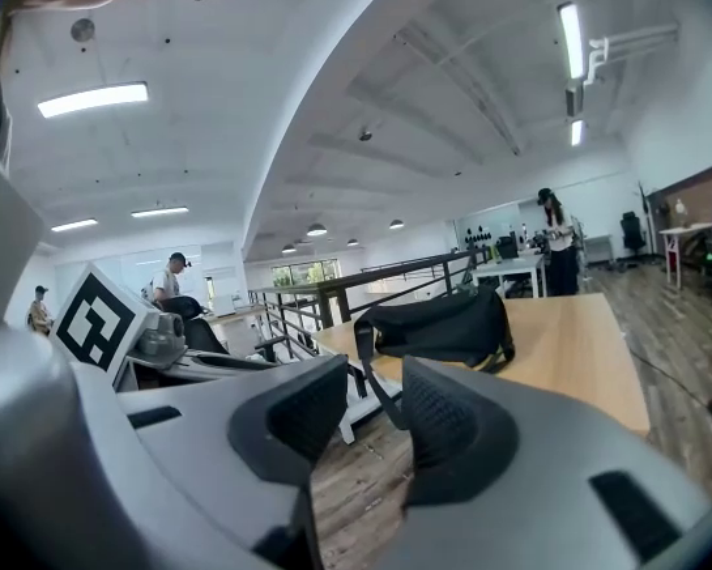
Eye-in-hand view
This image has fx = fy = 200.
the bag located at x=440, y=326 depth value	53.7 centimeters
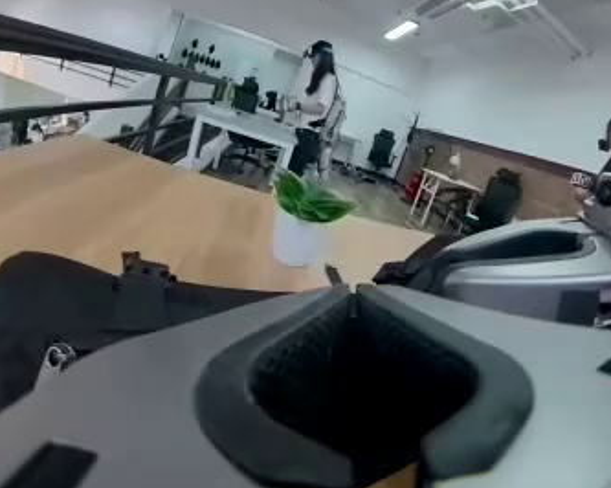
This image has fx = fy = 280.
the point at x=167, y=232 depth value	46.7 centimeters
